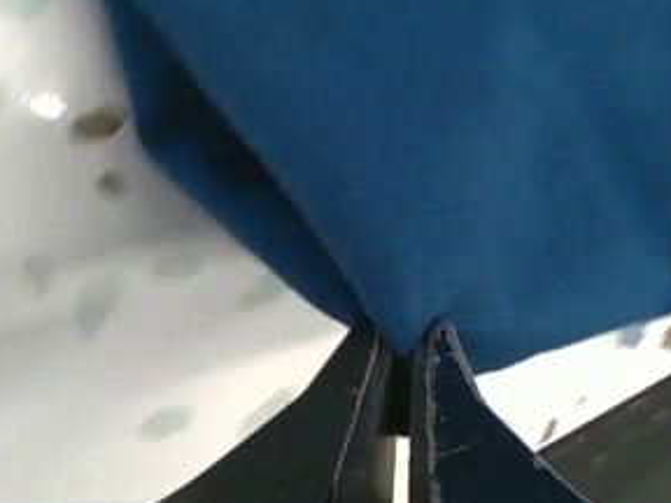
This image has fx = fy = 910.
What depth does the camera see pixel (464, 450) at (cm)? The depth is 9.1 cm.
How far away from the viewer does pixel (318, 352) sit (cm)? It's about 22.3 cm away.
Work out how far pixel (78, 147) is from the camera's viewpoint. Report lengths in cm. That's 17.9 cm.
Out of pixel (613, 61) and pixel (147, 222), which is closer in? Pixel (147, 222) is in front.
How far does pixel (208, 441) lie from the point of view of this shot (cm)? I'd estimate 21.5 cm.
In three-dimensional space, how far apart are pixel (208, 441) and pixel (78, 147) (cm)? They're about 7.5 cm apart.
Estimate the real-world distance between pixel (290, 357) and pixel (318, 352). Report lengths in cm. They're about 0.8 cm apart.
